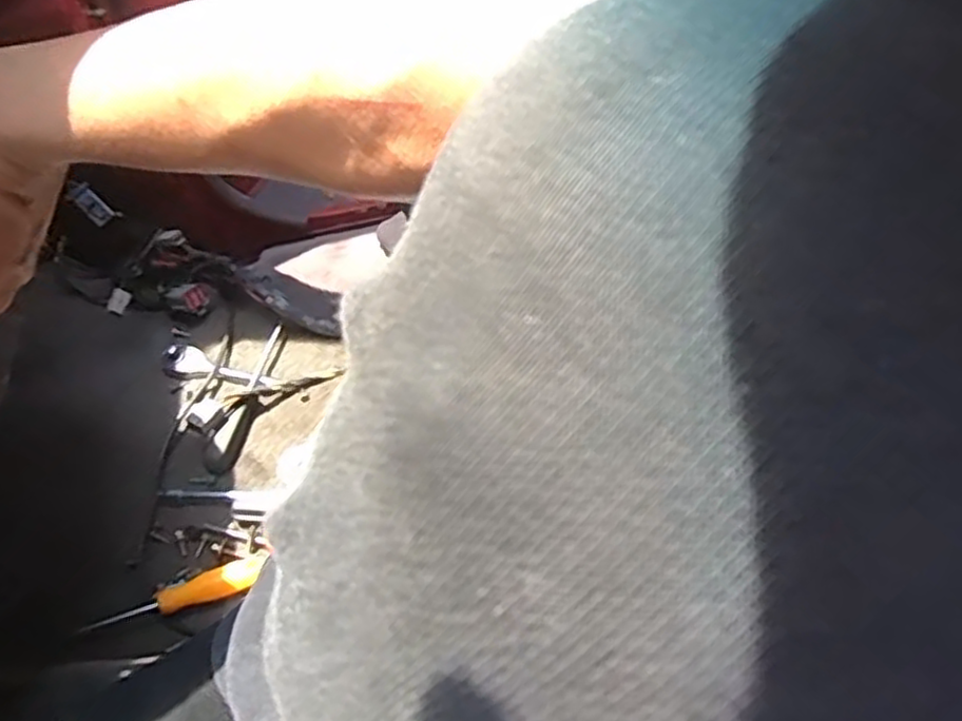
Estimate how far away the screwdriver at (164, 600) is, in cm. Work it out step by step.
Edge pixels: (79, 630), (258, 575)
Physical size across the view ≈ 15.5 cm
Size in the image = √((258 - 79)² + (630 - 575)²) = 187 px
Focal length ≈ 750 px
Depth = focal length × physical size / size in the image = 750 × 15.5 / 187 = 62.2 cm
